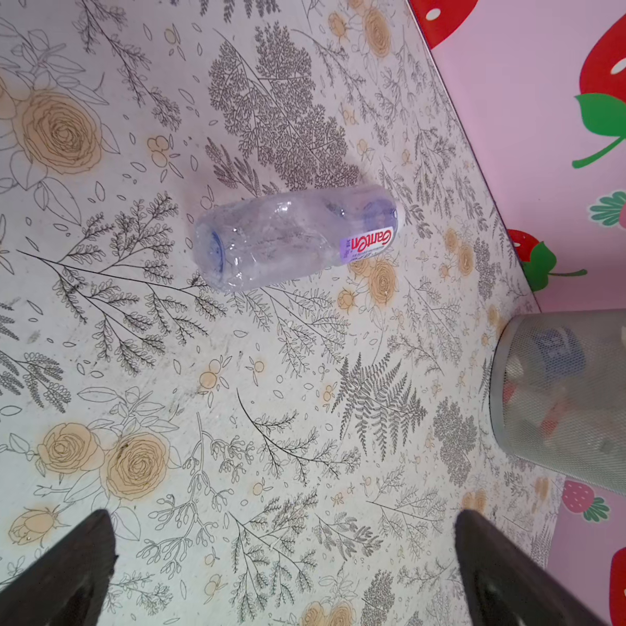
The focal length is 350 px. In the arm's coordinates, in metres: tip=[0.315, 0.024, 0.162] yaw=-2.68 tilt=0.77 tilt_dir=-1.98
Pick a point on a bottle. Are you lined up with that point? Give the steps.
Bottle: at (268, 240)
Going straight down, the gripper lands at: (133, 418)
Gap right in the picture ≈ 0.063 m
Gap up in the picture ≈ 0.102 m
Picture right, in the arm's axes = (cos(yaw), sin(yaw)) = (cos(-2.68), sin(-2.68)) = (-0.895, -0.445)
Picture up, in the arm's axes = (-sin(yaw), cos(yaw)) = (0.445, -0.895)
Move = gap right × picture right + gap up × picture up = 0.063 × (-0.895, -0.445) + 0.102 × (0.445, -0.895) = (-0.011, -0.119) m
Goal = tip + move = (0.315, 0.024) + (-0.011, -0.119) = (0.304, -0.095) m
Length of the move = √((-0.011)² + (-0.119)²) = 0.120 m
Lined up (within 0.02 m)? 0.120 ≥ 0.02, so no
